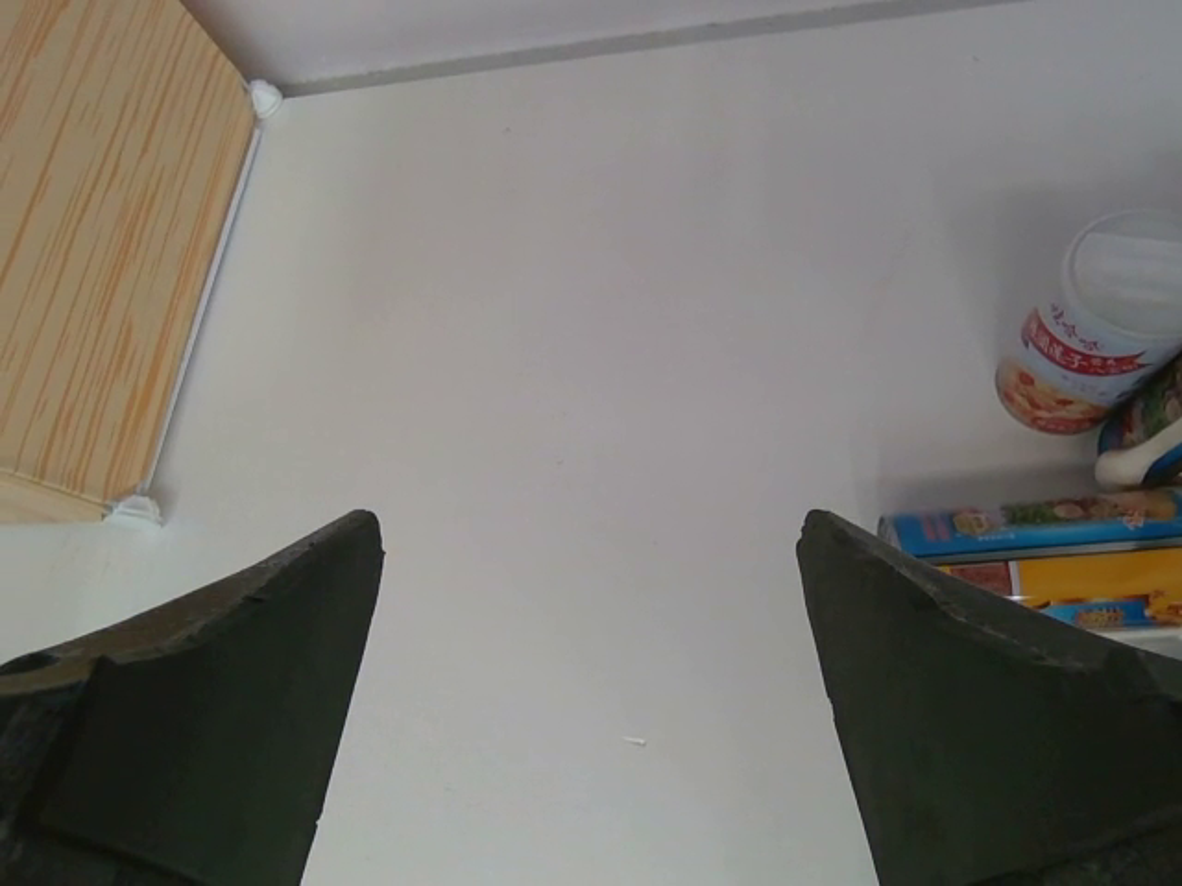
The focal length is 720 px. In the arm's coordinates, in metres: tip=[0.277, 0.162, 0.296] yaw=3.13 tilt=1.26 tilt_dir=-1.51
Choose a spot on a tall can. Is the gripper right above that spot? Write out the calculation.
Tall can: at (1105, 333)
Where the gripper would land: (705, 644)
Error right in the picture ~ 0.192 m
Error up in the picture ~ 0.119 m
Picture right, in the arm's axes = (cos(yaw), sin(yaw)) = (cos(3.13), sin(3.13)) = (-1.000, 0.012)
Picture up, in the arm's axes = (-sin(yaw), cos(yaw)) = (-0.012, -1.000)
Move = error right * picture right + error up * picture up = 0.192 * (-1.000, 0.012) + 0.119 * (-0.012, -1.000) = (-0.193, -0.117) m
Target = tip + move = (0.277, 0.162) + (-0.193, -0.117) = (0.084, 0.045) m
Distance to move = sqrt((-0.193)**2 + (-0.117)**2) = 0.226 m
Lined up (within 0.02 m)? 0.226 >= 0.02, so no
